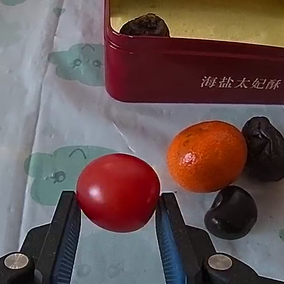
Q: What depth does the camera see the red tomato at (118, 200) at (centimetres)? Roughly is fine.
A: approx. 11 centimetres
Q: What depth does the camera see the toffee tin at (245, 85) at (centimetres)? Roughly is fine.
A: approx. 19 centimetres
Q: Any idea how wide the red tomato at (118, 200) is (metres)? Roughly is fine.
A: approx. 0.03 metres
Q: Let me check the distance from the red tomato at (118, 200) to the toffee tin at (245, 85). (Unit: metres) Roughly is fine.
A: approx. 0.13 metres
